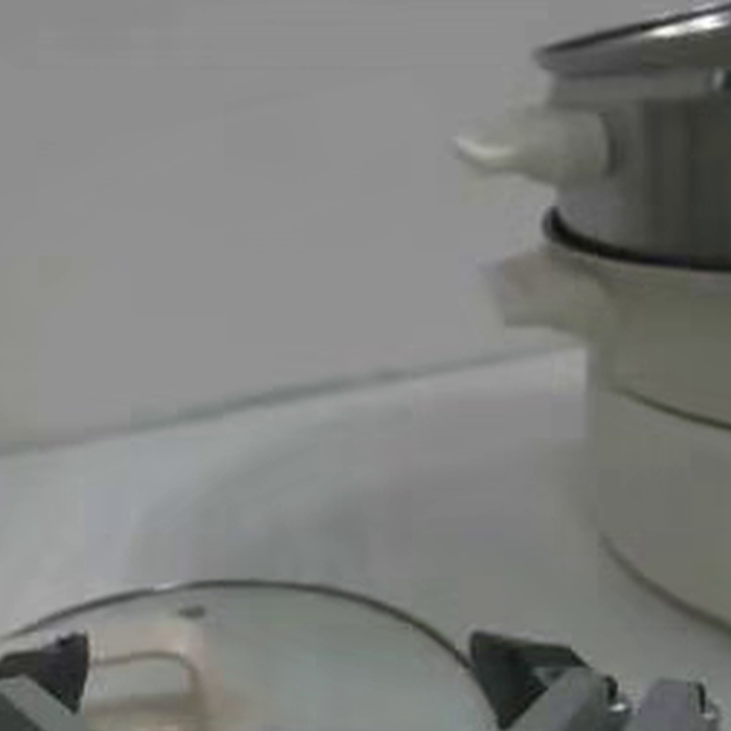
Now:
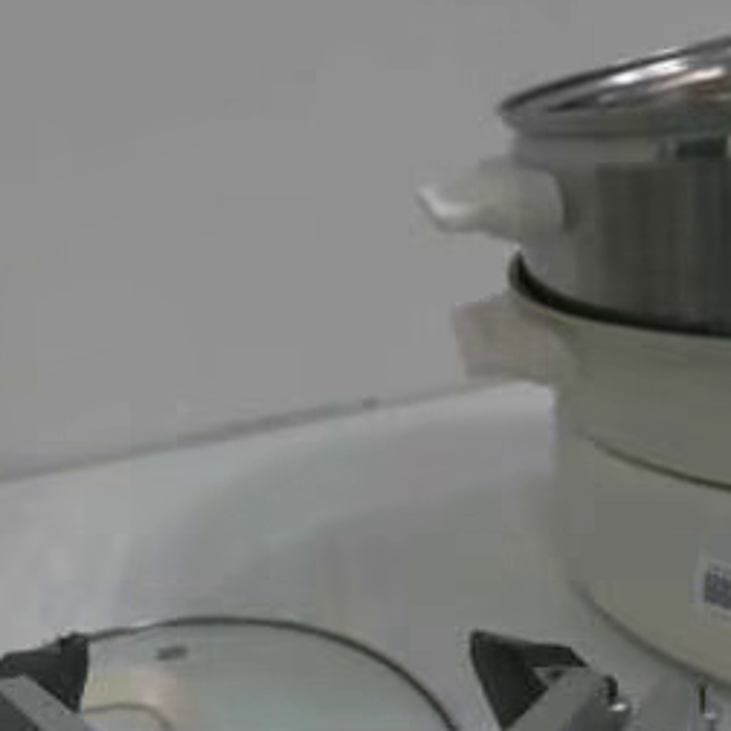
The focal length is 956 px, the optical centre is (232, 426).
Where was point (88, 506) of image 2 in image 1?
[101, 475]
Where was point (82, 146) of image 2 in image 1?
[99, 110]
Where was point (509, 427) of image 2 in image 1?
[537, 396]
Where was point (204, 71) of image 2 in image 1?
[224, 34]
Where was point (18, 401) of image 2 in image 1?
[30, 371]
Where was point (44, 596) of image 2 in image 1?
[55, 565]
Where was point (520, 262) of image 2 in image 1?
[556, 216]
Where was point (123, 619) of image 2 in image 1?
[139, 583]
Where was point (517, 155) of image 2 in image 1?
[556, 100]
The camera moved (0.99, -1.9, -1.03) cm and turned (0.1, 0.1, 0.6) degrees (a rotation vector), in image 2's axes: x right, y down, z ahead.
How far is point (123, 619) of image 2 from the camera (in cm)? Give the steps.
In image 1: (139, 583)
Lens distortion: small
With the camera's turn undone = (139, 583) rotated by (-0.1, -0.1, -0.6) degrees = (139, 586)
Parallax in y = 586 - 619 = -33 px
Pixels from centre = 586 - 426 = 160 px
Depth = (focal length * move down - pixels from centre * move ahead) / parallax = (956 * (-1.9) - 160 * (-1.03)) / (-33) = (-1816.4 - (-164.8)) / (-33) = -1651.6 / (-33) = 50.0 cm
